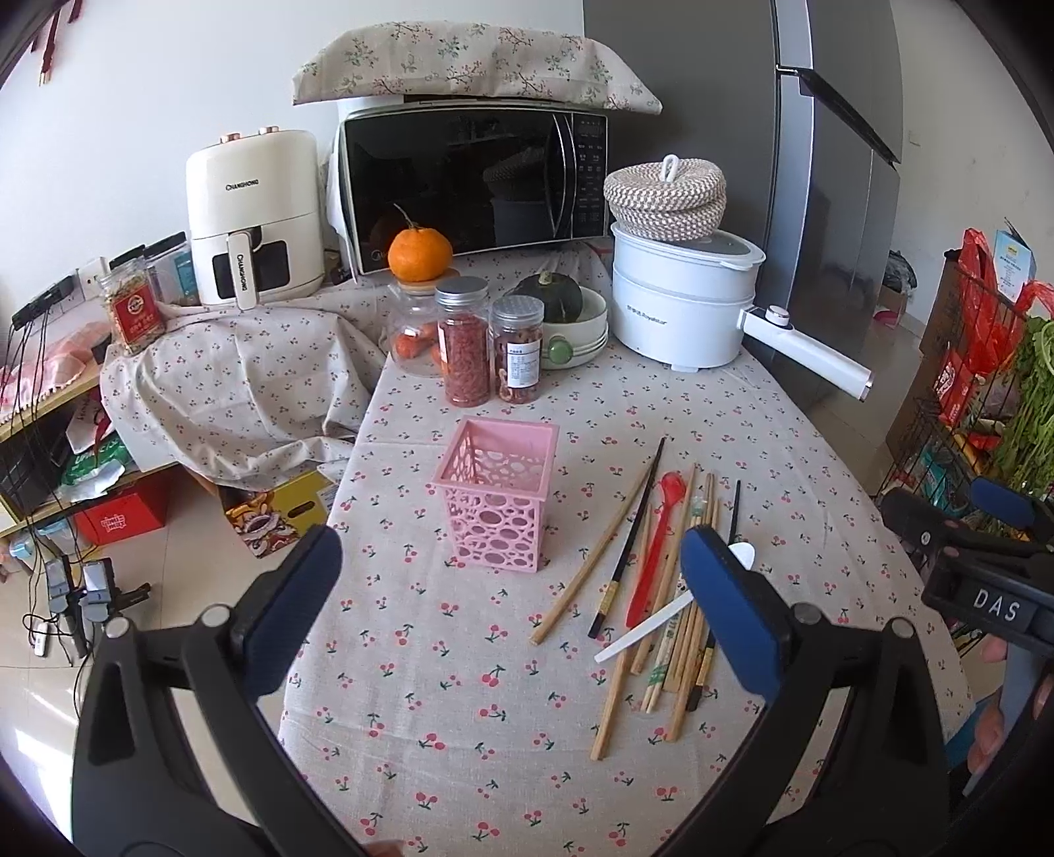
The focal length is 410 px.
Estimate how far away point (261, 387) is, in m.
0.554
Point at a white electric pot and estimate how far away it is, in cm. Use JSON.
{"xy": [685, 304], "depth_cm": 47.5}
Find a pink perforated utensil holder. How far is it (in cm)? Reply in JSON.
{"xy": [495, 497], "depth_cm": 26.7}
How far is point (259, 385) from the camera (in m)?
0.548
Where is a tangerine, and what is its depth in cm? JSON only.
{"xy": [419, 254], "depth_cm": 45.9}
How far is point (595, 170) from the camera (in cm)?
61.0
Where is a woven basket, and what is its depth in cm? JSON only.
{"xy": [666, 195], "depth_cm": 40.0}
